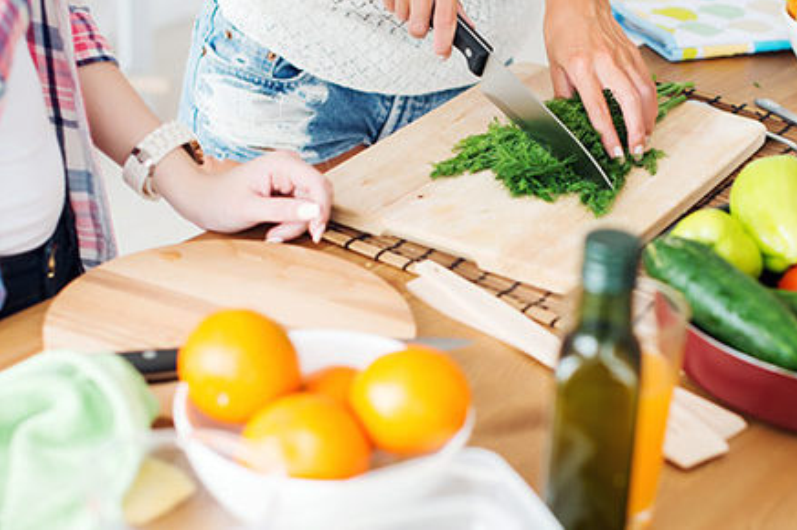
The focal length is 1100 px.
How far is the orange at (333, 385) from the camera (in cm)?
79.6
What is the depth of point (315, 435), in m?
0.712
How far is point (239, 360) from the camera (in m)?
0.772
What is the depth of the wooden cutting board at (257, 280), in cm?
109.3
